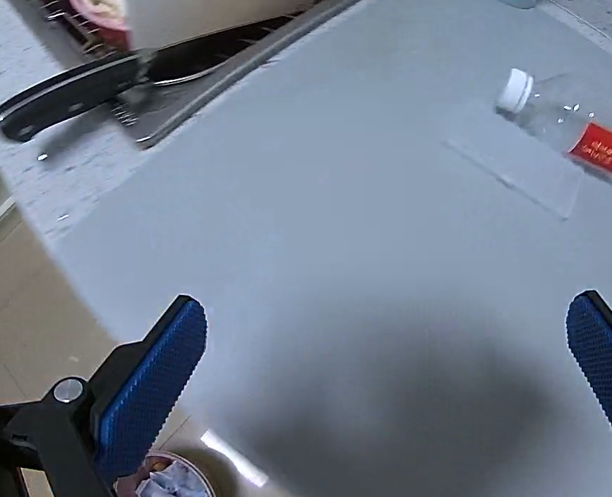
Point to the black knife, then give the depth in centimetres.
<73, 93>, 24.6 centimetres
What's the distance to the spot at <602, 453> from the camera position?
It's roughly 20.0 centimetres from the lens.
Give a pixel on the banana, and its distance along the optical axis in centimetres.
I can't tell, because I don't see any banana.
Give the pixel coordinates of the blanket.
I don't see the blanket anywhere in the frame.
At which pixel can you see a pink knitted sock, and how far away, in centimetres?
I don't see any pink knitted sock in this image.
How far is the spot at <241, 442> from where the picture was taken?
20.8 centimetres, roughly.
